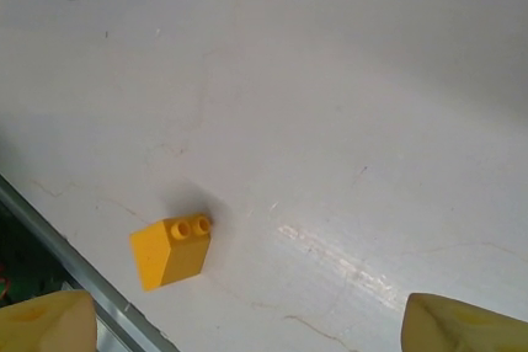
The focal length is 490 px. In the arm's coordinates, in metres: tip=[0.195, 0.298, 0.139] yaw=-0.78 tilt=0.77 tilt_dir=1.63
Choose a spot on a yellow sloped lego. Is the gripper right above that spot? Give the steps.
Yellow sloped lego: at (172, 249)
Spot straight below the gripper: (430, 231)
Error right in the picture ≈ -0.119 m
Error up in the picture ≈ -0.018 m
Picture right, in the arm's axes = (cos(yaw), sin(yaw)) = (cos(-0.78), sin(-0.78)) = (0.711, -0.703)
Picture up, in the arm's axes = (-sin(yaw), cos(yaw)) = (0.703, 0.711)
Move = error right × picture right + error up × picture up = -0.119 × (0.711, -0.703) + (-0.018) × (0.703, 0.711) = (-0.097, 0.071) m
Goal = tip + move = (0.195, 0.298) + (-0.097, 0.071) = (0.098, 0.369) m
Length of the move = √((-0.097)² + 0.071²) = 0.120 m
Lined up (within 0.02 m)? 0.120 ≥ 0.02, so no
